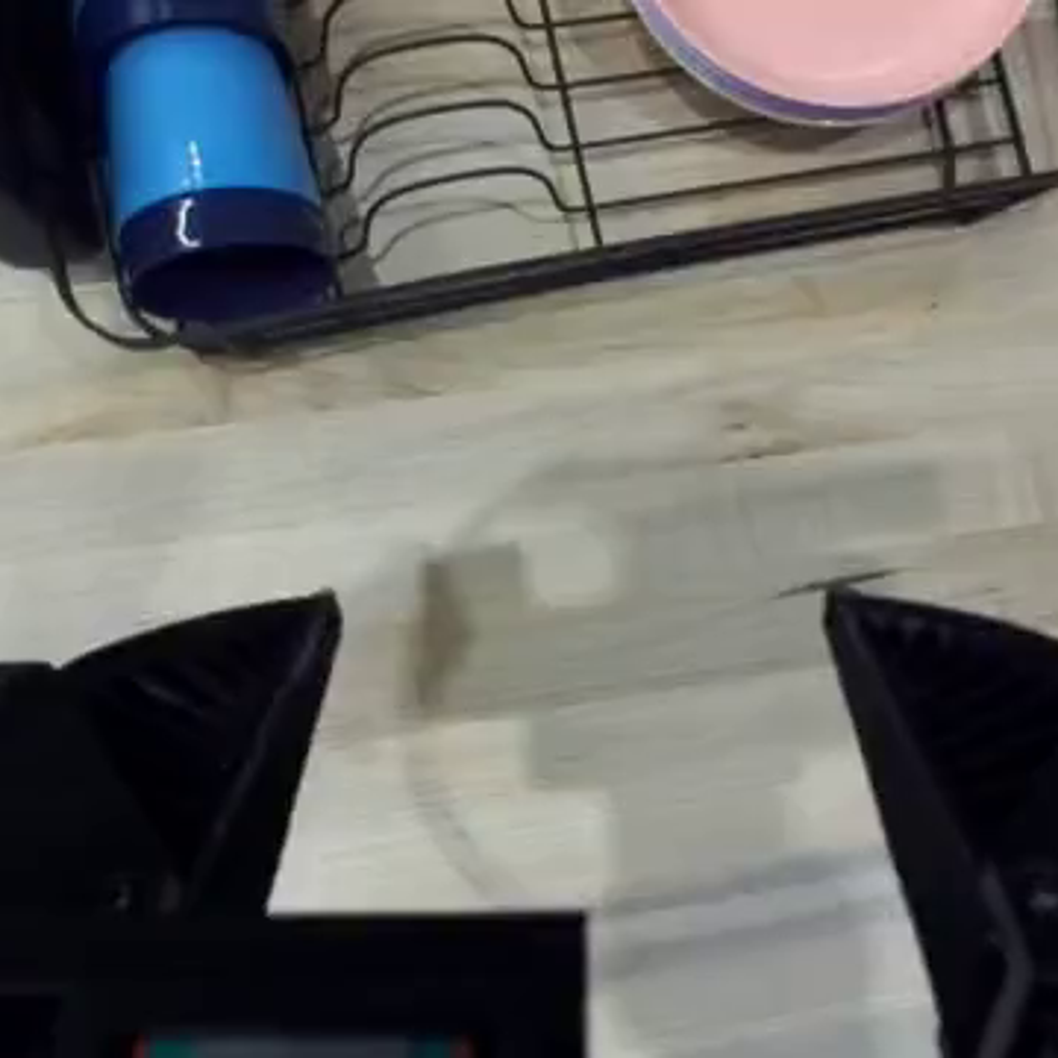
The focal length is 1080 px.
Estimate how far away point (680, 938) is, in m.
0.442
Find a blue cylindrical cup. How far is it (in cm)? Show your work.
Pixel: (218, 216)
Edges: (110, 168), (304, 136)
Apparent size = √((304 − 110)² + (168 − 136)²) = 197 px
Actual size ≈ 6.7 cm
Depth = focal length × actual size ÷ apparent size = 1080 × 6.7 ÷ 197 = 36.7 cm
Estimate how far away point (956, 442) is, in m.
0.468
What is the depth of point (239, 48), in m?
0.378
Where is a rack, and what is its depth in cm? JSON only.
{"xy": [539, 166], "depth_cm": 46.2}
